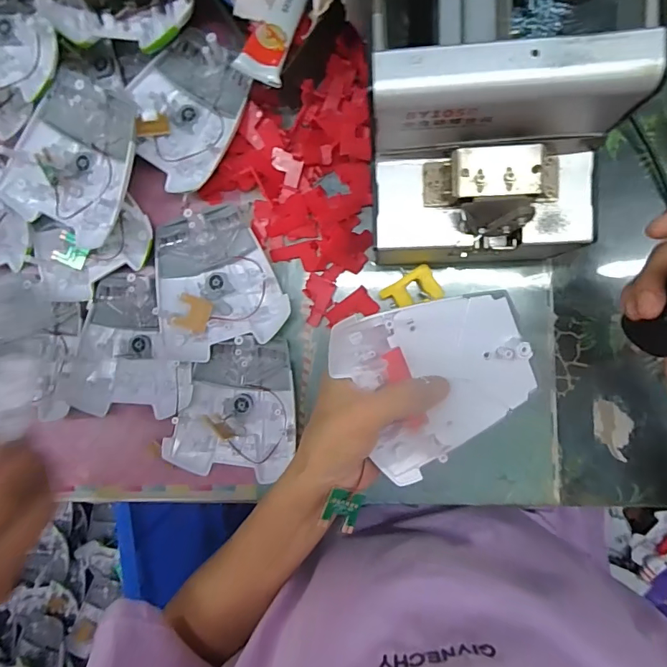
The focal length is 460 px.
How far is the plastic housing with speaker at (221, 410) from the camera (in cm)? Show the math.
Edges: (261, 344), (261, 485)
True size ≈ 10.8 cm
Size in pixels = 485 − 344 = 141 px
Depth = focal length × true size / size in pixels = 460 × 10.8 / 141 = 35.2 cm
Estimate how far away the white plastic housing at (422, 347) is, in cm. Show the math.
Edges: (334, 379), (506, 291)
True size ≈ 11.2 cm
Size in pixels = √((506 − 334)² + (379 − 291)²) = 193 px
Depth = focal length × true size / size in pixels = 460 × 11.2 / 193 = 26.7 cm
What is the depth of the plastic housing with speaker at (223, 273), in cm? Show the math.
Edges: (209, 206), (208, 359)
True size ≈ 11.6 cm
Size in pixels = √((209 − 208)² + (359 − 206)²) = 153 px
Depth = focal length × true size / size in pixels = 460 × 11.6 / 153 = 34.9 cm
